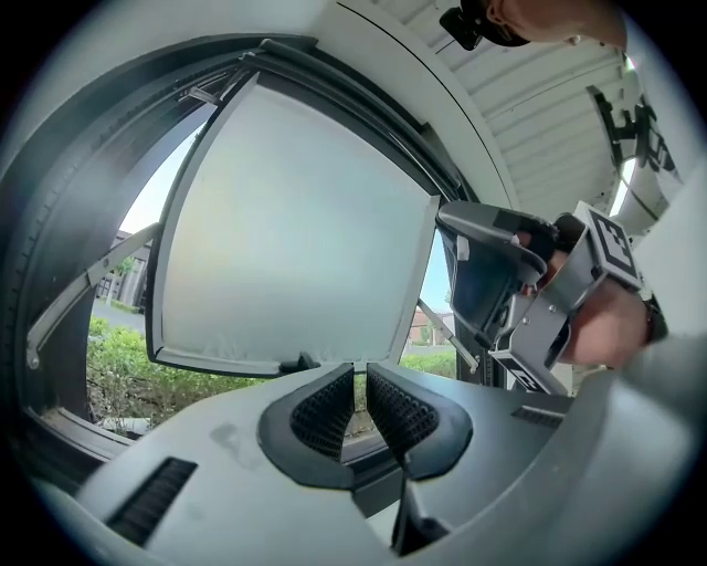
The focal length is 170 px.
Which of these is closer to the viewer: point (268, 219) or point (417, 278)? Point (268, 219)
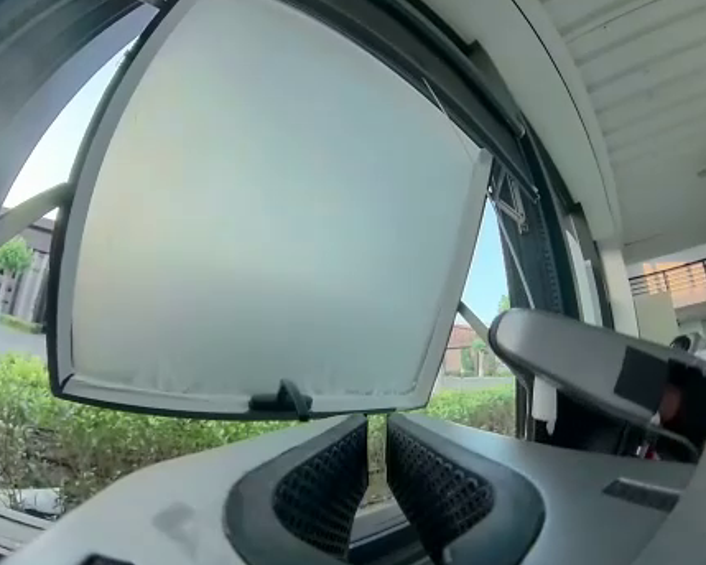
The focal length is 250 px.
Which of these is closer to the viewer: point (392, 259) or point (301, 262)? Point (301, 262)
